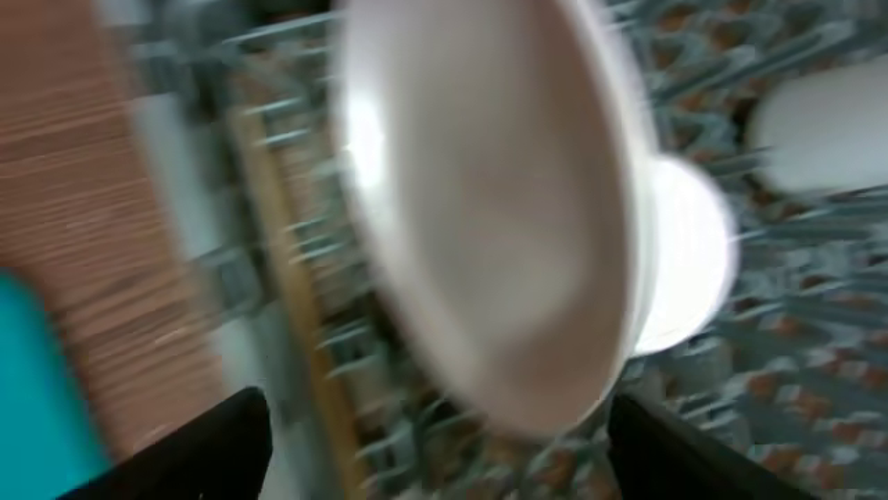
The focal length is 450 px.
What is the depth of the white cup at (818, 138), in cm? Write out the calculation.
Actual size ≈ 6.4 cm
Edge pixels: (818, 72), (818, 189)
Size in the image = 189 - 72 = 117 px
Distance = focal length × actual size / size in the image = 450 × 6.4 / 117 = 24.6 cm
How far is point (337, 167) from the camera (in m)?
0.28
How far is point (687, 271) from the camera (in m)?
0.21
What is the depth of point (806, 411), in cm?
30.9
